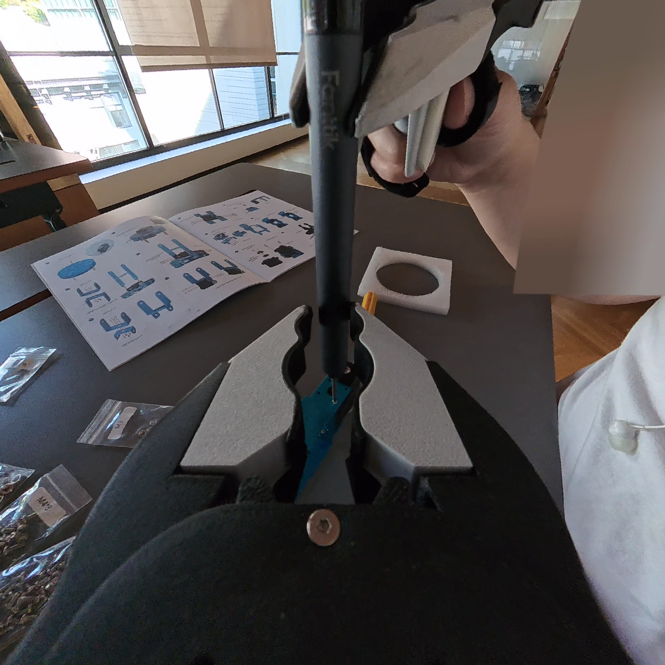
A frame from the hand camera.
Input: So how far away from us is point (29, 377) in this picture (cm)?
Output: 27.1 cm
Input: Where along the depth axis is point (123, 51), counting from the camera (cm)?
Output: 274.5 cm
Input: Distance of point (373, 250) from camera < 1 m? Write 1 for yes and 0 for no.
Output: 1
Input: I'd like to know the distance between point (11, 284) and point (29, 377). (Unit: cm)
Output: 19.8 cm
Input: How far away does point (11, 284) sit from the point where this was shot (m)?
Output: 0.372 m
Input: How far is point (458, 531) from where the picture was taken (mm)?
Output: 49 mm
